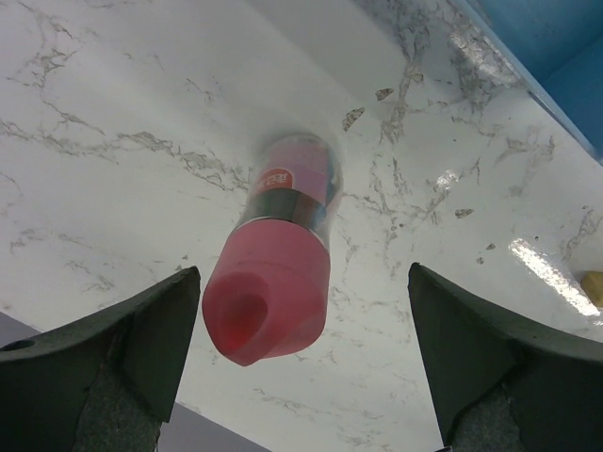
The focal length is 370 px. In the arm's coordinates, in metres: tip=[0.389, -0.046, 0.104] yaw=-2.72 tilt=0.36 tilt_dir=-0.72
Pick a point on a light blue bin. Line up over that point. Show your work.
Light blue bin: at (549, 38)
Where the gripper would land: (302, 273)
Error right in the picture ~ 0.102 m
Error up in the picture ~ 0.079 m
Picture right, in the arm's axes = (cos(yaw), sin(yaw)) = (cos(-2.72), sin(-2.72)) = (-0.912, -0.409)
Picture up, in the arm's axes = (-sin(yaw), cos(yaw)) = (0.409, -0.912)
Move = error right * picture right + error up * picture up = 0.102 * (-0.912, -0.409) + 0.079 * (0.409, -0.912) = (-0.061, -0.114) m
New position = tip + move = (0.389, -0.046) + (-0.061, -0.114) = (0.328, -0.160) m
Length of the move = sqrt((-0.061)**2 + (-0.114)**2) = 0.129 m
Lined up before moving (within 0.02 m)? 0.129 >= 0.02, so no
